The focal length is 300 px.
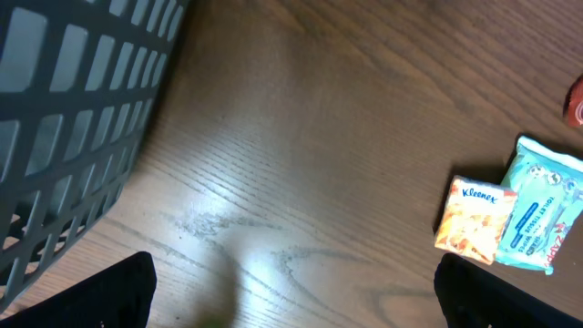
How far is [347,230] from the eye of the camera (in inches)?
12.41

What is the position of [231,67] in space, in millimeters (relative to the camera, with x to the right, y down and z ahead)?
(-57, -90, 274)

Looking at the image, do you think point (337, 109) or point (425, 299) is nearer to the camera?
point (337, 109)

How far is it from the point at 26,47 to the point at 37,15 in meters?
0.01

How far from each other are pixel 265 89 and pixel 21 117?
0.649 ft

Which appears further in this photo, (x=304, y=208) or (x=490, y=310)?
(x=304, y=208)

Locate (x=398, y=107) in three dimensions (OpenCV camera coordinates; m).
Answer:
(0.102, -0.055, 0.288)

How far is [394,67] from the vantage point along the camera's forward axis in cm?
27.9

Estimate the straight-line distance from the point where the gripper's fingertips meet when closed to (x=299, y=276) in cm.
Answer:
24.8

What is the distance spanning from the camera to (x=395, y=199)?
0.31 metres

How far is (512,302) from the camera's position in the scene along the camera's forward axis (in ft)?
0.21

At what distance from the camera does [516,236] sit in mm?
293

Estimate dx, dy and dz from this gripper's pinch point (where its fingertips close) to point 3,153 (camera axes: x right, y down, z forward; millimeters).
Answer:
(-103, -38, 10)

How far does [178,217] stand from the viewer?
1.001 feet

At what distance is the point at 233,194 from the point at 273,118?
0.09 m

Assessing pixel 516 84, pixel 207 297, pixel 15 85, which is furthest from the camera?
pixel 207 297

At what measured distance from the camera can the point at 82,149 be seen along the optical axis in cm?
15.4

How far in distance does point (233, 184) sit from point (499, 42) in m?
0.29

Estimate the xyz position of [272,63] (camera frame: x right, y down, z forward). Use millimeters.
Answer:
(-19, -94, 274)

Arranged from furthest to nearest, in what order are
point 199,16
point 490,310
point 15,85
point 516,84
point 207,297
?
point 207,297 > point 516,84 > point 199,16 > point 15,85 > point 490,310

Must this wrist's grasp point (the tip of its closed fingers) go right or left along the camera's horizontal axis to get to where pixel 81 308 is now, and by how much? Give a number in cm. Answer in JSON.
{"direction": "left", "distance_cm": 4.8}

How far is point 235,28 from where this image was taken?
266 mm

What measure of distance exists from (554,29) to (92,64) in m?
0.38

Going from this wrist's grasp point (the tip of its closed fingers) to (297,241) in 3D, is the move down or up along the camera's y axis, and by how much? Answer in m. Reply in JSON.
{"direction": "down", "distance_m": 0.049}

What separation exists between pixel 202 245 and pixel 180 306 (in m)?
0.08

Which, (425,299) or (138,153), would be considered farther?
(425,299)

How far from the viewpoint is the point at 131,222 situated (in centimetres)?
30.5
